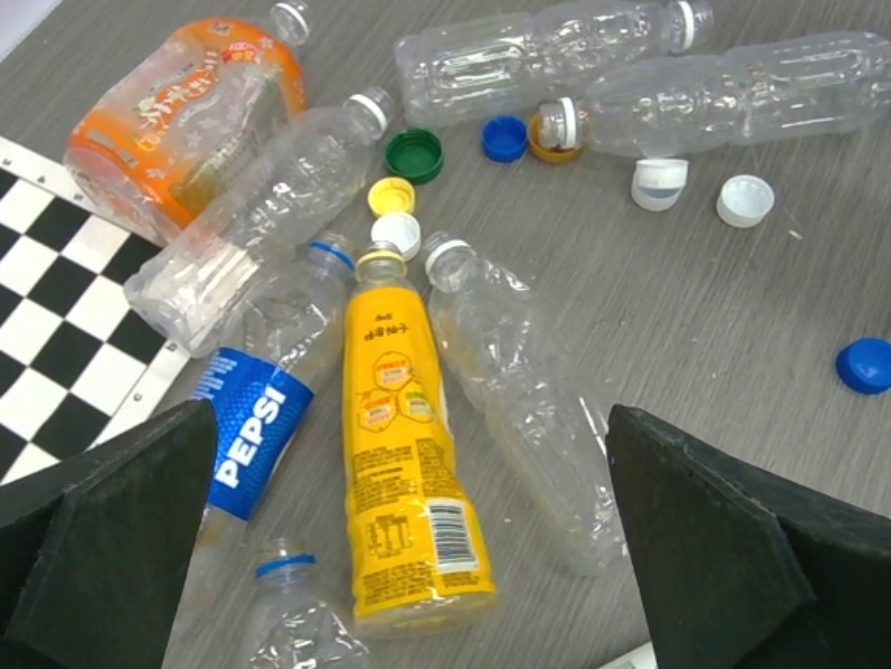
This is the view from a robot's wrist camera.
Question: To slide the bottle @ (486, 65) away from the blue cap @ (871, 363), which way do I push it, right or left, from the camera's view?
Answer: Left

Question: Would the bottle @ (486, 65) have to shift left in the image to move horizontally toward the white cap @ (747, 197)?
Answer: No

Question: In an upside-down mirrored copy of this picture, flipped only top to bottom, which half holds the blue cap @ (871, 363): left or right?
Answer: Right

Question: Which has less clearance from the photo's bottom edge, the blue cap @ (871, 363) or the white cap @ (747, 197)?
Answer: The blue cap

Question: Suppose a half-photo thumbnail must include the white cap @ (747, 197). Which half, right or left, should it show?
Answer: Right

Question: With a dark bar growing down from the image's top, would the blue cap @ (871, 363) stay uncovered longer than the bottle @ (486, 65)?
Answer: Yes

